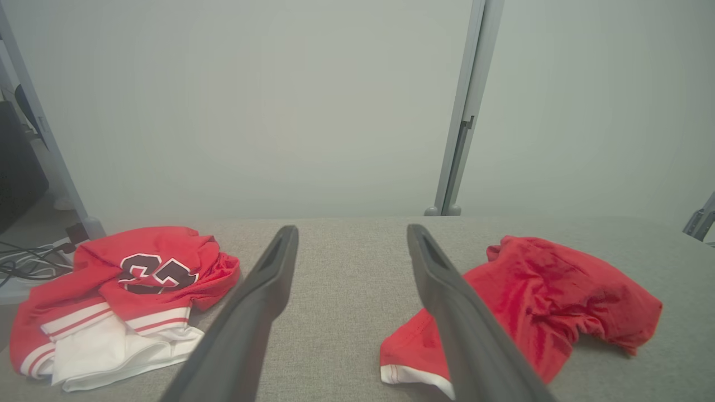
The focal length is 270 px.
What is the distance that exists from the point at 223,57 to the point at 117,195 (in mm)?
458

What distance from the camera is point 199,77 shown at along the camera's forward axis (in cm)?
59.6

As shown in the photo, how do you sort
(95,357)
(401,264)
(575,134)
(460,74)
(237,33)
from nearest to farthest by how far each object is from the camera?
(95,357) < (401,264) < (237,33) < (460,74) < (575,134)

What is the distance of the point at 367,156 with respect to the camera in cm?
73.0

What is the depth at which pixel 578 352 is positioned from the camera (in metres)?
0.263

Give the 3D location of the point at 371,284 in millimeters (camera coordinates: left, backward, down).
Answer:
(-17, -340, 88)

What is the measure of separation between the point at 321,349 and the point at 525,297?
0.654 ft

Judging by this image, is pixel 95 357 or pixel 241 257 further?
pixel 241 257

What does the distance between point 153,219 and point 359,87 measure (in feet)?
2.127

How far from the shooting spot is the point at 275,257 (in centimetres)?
8.7

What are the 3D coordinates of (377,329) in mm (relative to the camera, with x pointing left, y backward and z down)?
(-21, -282, 120)

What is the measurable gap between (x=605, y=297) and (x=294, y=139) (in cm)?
64.4

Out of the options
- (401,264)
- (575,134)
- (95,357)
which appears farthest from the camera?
(575,134)

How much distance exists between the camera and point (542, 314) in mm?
262

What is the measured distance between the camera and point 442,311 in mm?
75

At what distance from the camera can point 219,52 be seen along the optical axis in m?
0.578

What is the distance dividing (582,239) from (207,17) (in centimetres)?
82.8

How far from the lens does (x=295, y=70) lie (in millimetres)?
614

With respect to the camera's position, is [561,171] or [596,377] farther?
[561,171]

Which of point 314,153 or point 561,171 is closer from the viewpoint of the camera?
point 314,153

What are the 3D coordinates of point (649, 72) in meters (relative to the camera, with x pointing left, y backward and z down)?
(-0.785, -0.688, -0.380)

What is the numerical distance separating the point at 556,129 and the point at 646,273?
0.511m

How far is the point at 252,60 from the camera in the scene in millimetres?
593
